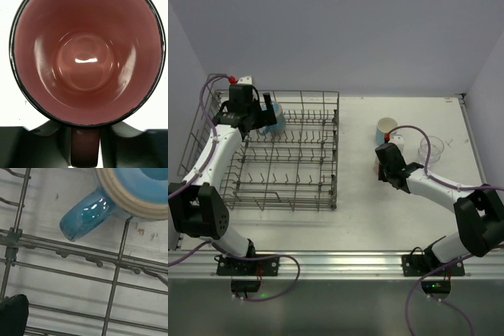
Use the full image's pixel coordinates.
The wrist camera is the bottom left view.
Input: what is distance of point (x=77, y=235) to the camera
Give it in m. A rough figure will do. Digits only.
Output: 0.22
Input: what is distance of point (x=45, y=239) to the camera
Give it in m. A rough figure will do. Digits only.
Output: 0.33
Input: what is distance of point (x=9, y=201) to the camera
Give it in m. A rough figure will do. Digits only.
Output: 0.32
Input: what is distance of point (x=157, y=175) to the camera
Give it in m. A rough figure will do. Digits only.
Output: 0.19
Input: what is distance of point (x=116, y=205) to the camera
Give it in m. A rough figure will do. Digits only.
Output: 0.20
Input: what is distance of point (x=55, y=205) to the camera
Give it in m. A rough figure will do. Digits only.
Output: 0.34
